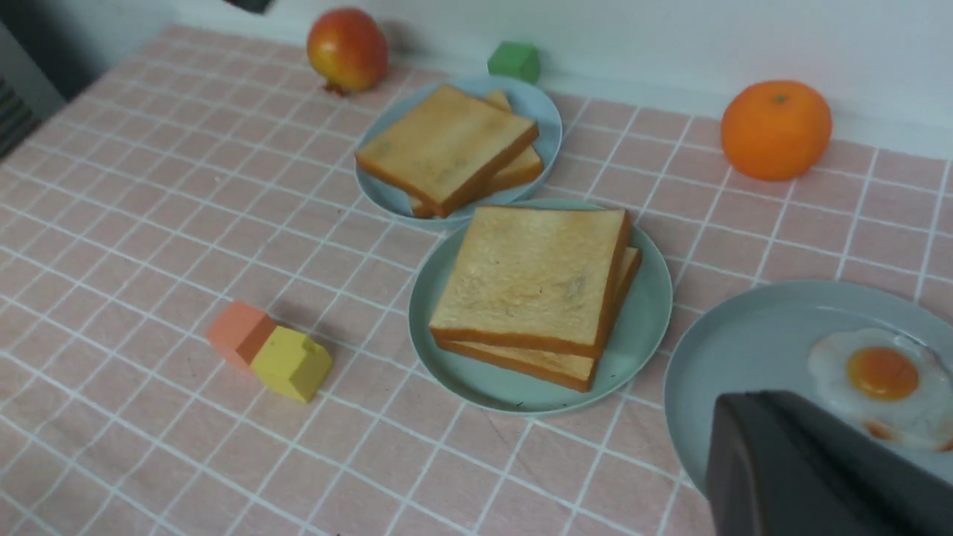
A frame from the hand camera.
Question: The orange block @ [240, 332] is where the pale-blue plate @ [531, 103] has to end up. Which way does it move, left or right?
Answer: Left.

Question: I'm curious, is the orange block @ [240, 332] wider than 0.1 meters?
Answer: No.

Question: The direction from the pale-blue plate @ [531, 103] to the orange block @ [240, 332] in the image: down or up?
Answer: Down.

